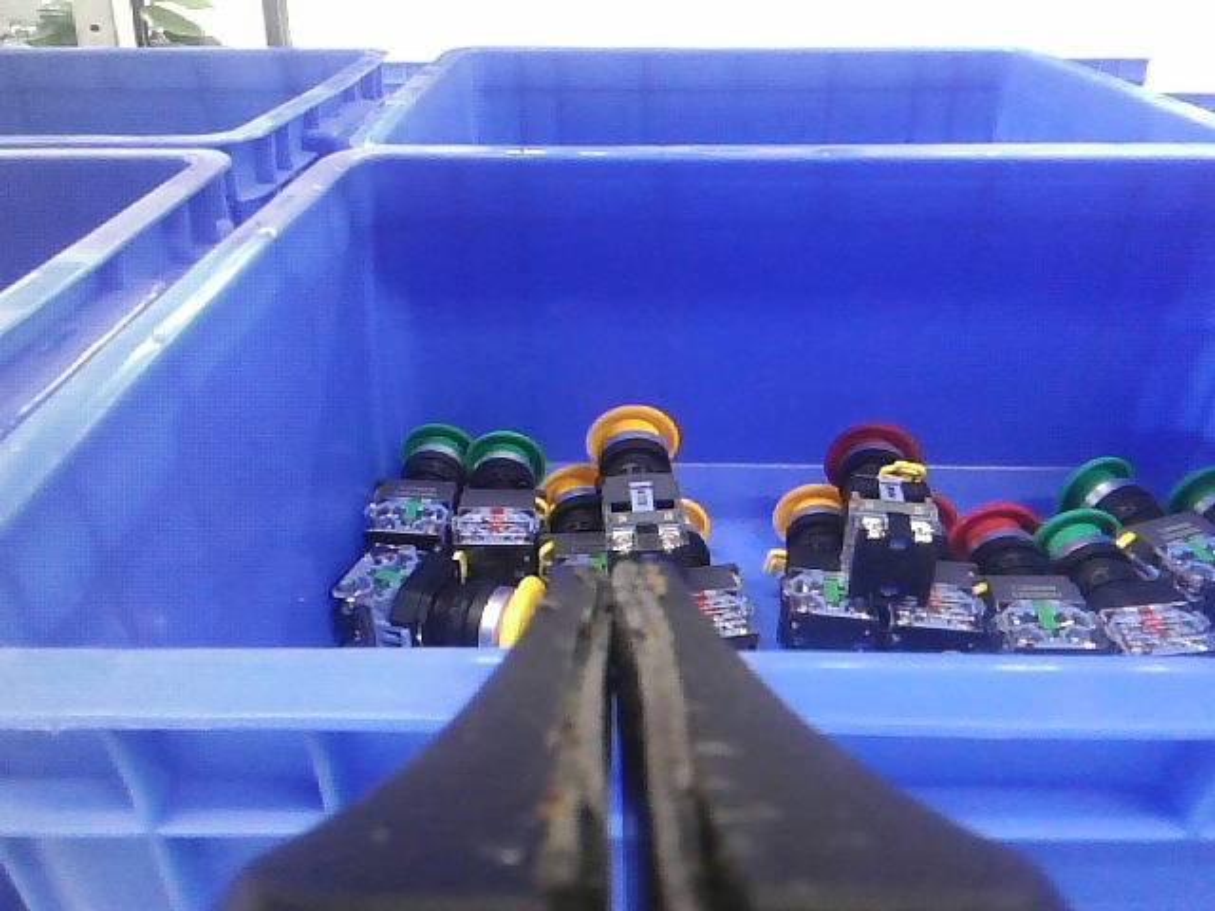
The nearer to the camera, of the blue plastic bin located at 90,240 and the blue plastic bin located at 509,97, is the blue plastic bin located at 90,240.
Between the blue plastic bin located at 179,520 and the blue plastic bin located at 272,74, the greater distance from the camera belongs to the blue plastic bin located at 272,74.
